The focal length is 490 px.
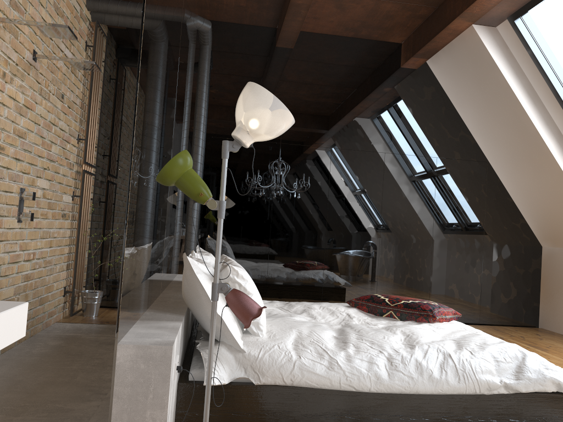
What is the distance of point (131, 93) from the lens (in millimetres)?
5517

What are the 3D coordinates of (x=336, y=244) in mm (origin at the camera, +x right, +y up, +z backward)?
(647, -400, -5762)

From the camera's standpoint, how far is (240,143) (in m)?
2.05

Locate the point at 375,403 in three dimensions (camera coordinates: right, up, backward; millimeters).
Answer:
(477, -980, -2480)

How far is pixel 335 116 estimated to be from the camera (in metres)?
5.82

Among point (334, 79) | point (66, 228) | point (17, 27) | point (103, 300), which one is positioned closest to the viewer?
point (17, 27)

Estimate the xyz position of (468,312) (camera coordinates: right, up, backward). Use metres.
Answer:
(2.28, -1.24, -5.95)

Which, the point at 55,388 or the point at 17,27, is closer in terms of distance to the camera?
the point at 55,388

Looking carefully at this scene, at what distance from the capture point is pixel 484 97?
17.7ft

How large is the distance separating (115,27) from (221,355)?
4453mm

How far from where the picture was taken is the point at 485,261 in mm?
5998

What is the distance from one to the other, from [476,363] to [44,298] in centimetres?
339

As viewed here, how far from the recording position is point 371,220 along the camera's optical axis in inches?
230

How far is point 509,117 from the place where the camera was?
17.1 feet

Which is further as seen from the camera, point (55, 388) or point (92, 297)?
point (92, 297)

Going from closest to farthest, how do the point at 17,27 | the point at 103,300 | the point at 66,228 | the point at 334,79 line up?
the point at 17,27 < the point at 66,228 < the point at 103,300 < the point at 334,79

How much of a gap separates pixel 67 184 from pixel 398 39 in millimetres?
4068

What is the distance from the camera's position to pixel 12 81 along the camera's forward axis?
10.5ft

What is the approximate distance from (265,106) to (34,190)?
2.52 metres

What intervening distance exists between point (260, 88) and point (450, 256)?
182 inches

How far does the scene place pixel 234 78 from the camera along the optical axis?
5676mm

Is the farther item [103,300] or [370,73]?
[370,73]

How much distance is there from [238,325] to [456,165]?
14.2 ft
